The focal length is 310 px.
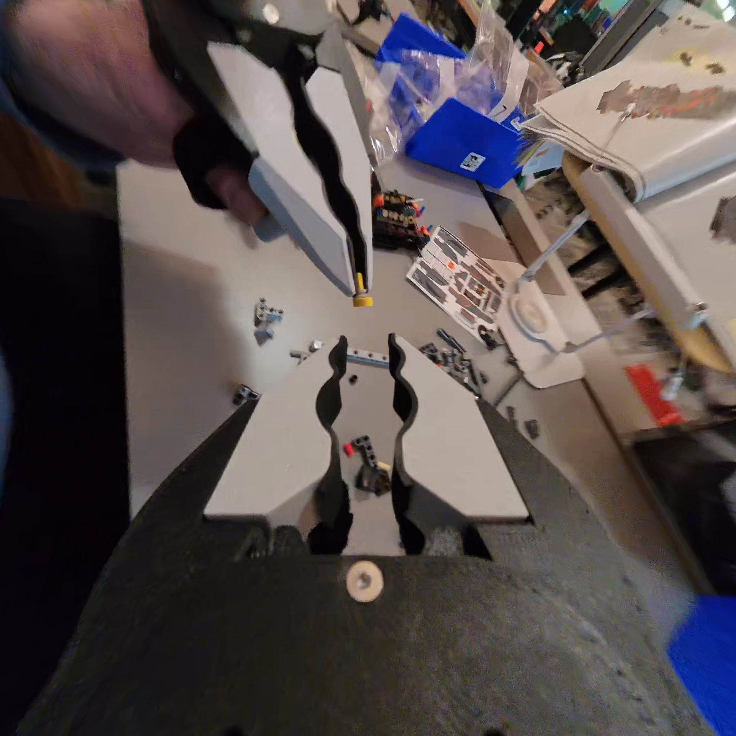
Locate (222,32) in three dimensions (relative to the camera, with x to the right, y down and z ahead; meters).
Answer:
(-0.055, -0.127, 0.117)

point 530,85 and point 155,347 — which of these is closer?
point 155,347

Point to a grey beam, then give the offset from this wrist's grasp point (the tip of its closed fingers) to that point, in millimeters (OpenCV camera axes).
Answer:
(366, 355), offset (-2, 3, 150)

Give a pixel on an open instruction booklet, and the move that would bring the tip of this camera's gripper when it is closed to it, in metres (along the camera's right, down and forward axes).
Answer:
(637,119), offset (0.310, -0.272, 0.204)

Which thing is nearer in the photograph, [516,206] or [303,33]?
[303,33]

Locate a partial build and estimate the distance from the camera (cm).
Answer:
[398, 219], 38.6 cm

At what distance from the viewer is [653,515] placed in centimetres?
43.2

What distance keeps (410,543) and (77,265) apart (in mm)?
352

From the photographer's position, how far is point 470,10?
201.3 centimetres

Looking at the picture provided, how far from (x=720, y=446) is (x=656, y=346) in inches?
137.89

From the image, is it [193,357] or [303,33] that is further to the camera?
[193,357]

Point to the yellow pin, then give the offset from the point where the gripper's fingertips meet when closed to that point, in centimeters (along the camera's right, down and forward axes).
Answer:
[362, 300], offset (-0.3, -1.8, 0.0)

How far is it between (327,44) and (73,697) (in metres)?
0.225

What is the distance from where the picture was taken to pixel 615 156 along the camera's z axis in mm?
343

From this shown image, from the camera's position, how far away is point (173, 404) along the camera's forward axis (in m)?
0.215

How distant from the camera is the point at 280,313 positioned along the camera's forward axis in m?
0.280

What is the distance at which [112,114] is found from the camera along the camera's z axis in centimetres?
14.8

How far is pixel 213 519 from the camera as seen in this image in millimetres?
62

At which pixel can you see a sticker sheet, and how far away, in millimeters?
(458, 278), 447 millimeters

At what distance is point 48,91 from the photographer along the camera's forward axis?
0.488ft

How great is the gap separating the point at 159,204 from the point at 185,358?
151mm

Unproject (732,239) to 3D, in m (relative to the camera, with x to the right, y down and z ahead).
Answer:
(0.366, -0.130, 0.310)
